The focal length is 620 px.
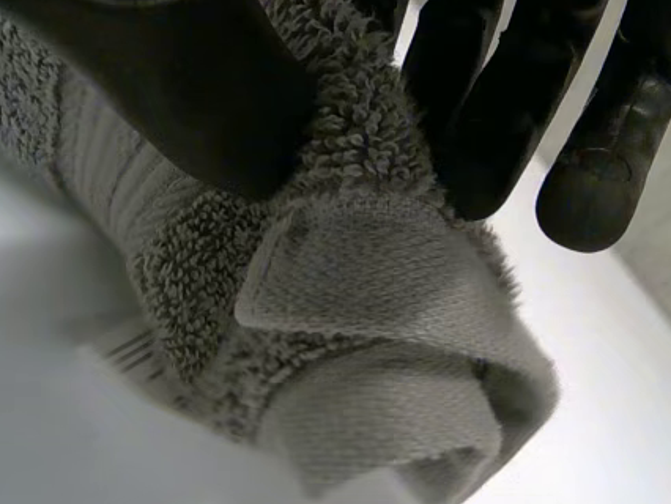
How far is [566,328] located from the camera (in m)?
0.380

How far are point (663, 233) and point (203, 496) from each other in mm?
592

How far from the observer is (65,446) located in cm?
13.3

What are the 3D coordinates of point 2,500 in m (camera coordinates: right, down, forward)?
(-0.061, 0.046, 0.120)

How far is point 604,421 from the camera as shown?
33.1 cm

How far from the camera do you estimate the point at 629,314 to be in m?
0.515

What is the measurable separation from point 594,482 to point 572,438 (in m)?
0.022

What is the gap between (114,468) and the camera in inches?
5.38

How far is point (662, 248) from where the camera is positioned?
610 millimetres

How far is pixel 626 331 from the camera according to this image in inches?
18.64

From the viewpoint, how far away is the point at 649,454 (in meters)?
0.351

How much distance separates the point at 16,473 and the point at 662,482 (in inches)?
13.47

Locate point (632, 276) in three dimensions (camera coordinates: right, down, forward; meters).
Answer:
(0.312, 0.026, 0.628)

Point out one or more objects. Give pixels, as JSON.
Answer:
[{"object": "bunched hem", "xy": [348, 337]}]

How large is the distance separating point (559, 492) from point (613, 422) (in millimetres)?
106
